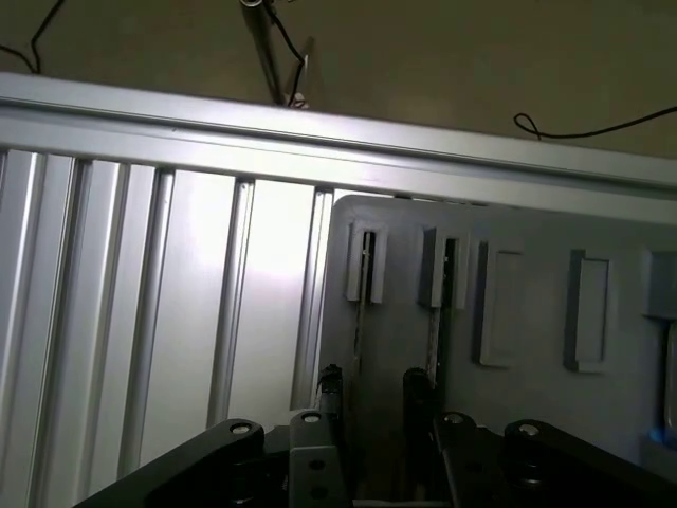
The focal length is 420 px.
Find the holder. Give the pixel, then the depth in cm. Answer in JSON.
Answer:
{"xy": [529, 392], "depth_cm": 19.9}

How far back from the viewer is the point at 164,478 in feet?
0.26

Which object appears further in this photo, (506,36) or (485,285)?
(506,36)

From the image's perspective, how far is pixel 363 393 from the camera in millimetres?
194

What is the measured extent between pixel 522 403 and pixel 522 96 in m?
1.13

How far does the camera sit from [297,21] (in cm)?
109.1

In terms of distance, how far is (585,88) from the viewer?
1136 millimetres

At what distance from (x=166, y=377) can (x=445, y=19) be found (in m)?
1.22

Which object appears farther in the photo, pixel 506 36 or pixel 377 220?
pixel 506 36

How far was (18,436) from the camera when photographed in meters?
0.19

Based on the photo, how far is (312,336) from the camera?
207 millimetres

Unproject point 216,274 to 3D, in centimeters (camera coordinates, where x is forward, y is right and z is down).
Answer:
(20.4, -5.9, 0.8)

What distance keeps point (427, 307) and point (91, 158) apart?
17.9cm

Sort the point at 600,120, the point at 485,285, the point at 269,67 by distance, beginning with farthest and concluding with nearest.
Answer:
the point at 600,120 → the point at 269,67 → the point at 485,285

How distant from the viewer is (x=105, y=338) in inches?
7.85

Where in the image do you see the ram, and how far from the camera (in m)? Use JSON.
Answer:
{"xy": [360, 307], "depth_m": 0.181}

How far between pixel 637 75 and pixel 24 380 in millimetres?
1482

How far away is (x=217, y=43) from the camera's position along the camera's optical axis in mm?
1103

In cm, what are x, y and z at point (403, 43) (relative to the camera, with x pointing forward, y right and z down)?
(110.9, 17.6, -57.6)
